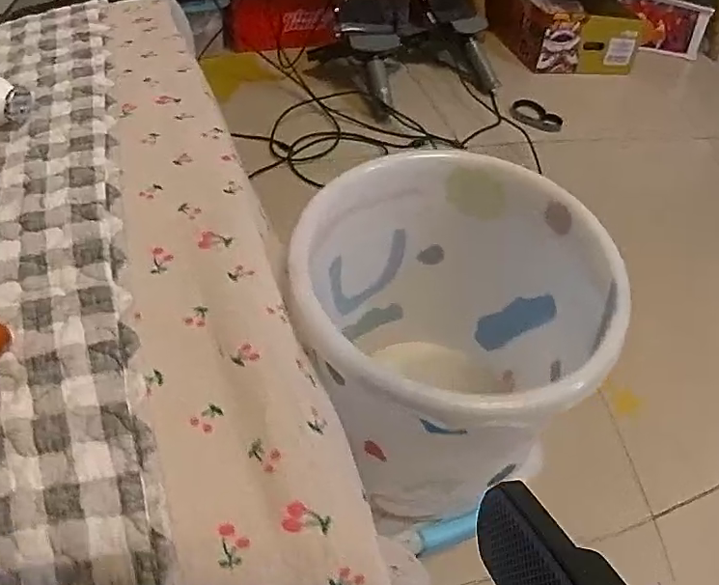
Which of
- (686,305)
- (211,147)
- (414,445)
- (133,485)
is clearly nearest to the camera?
(133,485)

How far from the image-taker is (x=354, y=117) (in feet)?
2.98

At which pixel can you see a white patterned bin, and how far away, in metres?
[461, 317], 0.462 metres

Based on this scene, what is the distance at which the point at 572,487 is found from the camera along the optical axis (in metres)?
0.56

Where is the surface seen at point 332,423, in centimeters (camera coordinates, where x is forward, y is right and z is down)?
(24.7, -1.1, 5.5)

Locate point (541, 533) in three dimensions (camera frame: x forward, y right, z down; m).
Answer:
(0.089, 0.031, 0.038)

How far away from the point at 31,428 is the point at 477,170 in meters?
0.29

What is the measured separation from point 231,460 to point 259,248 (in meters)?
0.12

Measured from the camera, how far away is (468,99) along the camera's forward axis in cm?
97.8

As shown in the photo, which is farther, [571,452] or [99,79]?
[571,452]

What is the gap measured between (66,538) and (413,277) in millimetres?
308

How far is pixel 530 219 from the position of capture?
371mm

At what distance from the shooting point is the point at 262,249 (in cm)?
29.9

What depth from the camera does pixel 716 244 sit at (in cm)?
82.7

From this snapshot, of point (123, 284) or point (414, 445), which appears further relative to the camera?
point (414, 445)

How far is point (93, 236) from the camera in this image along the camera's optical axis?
0.949ft

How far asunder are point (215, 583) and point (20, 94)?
0.33 meters

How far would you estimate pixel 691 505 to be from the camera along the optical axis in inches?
21.96
